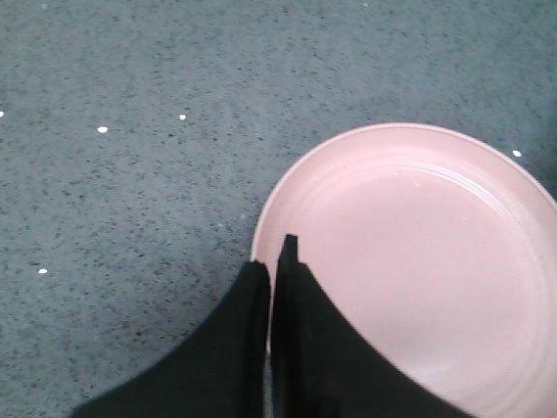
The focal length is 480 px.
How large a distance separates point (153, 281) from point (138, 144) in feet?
0.327

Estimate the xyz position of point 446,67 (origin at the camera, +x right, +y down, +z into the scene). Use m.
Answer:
(0.129, -0.109, 0.365)

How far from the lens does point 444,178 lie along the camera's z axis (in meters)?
0.322

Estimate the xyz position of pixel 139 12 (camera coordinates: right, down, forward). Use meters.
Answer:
(-0.112, -0.158, 0.382)

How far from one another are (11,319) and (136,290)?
0.248ft

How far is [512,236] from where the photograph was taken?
309 millimetres

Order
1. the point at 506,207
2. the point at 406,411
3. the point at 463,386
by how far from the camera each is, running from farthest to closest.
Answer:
the point at 506,207 > the point at 463,386 > the point at 406,411

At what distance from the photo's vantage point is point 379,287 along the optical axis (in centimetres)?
30.2

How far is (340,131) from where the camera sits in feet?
1.129

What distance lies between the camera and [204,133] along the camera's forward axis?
1.127ft

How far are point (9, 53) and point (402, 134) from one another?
302 millimetres

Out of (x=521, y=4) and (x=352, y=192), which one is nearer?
(x=352, y=192)

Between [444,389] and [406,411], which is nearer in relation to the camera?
[406,411]

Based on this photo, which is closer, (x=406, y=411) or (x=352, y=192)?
(x=406, y=411)

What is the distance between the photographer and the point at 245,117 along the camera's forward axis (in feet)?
1.143

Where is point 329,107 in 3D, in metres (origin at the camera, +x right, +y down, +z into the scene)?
(0.038, -0.075, 0.351)

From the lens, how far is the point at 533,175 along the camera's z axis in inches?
13.10

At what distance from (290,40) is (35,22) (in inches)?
7.97

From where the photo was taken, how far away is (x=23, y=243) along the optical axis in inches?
12.39

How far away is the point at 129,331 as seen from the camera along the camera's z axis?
11.65 inches

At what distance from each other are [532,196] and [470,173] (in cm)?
3.9

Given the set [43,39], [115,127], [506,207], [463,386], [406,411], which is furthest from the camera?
[43,39]

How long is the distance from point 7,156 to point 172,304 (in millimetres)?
161
